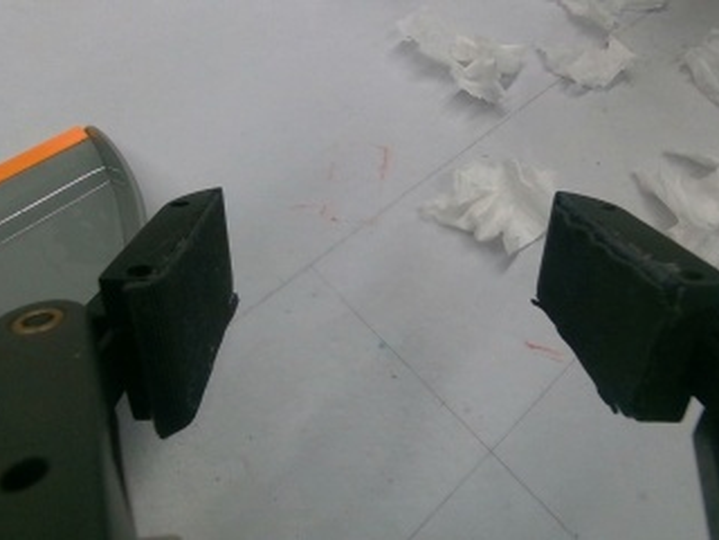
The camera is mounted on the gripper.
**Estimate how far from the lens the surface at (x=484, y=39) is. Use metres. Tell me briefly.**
Along the camera's viewing axis, the surface at (x=484, y=39) is 0.250 meters out.

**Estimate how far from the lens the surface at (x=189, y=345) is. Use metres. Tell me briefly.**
Along the camera's viewing axis, the surface at (x=189, y=345) is 0.085 meters out.

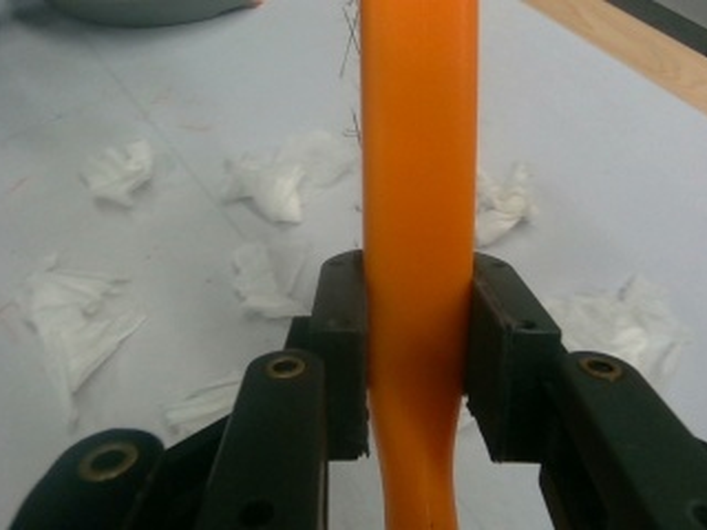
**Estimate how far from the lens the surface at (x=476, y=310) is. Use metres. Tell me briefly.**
Along the camera's viewing axis, the surface at (x=476, y=310) is 0.090 meters out.

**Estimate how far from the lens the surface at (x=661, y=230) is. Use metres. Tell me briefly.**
Along the camera's viewing axis, the surface at (x=661, y=230) is 0.262 meters out.

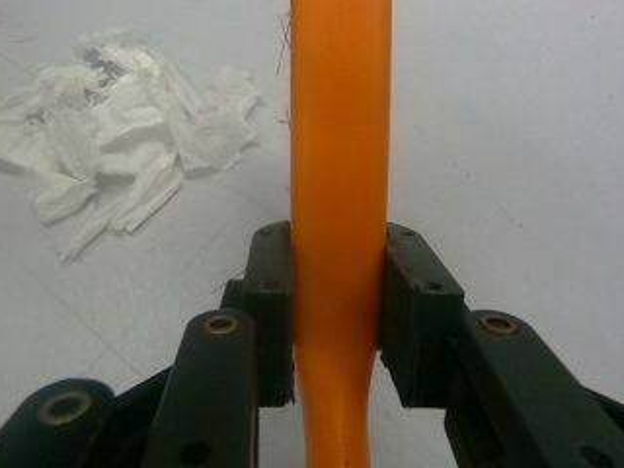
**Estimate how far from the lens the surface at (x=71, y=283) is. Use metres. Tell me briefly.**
Along the camera's viewing axis, the surface at (x=71, y=283) is 0.190 meters out.

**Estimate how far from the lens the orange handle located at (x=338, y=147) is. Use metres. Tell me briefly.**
Along the camera's viewing axis, the orange handle located at (x=338, y=147) is 0.088 meters out.

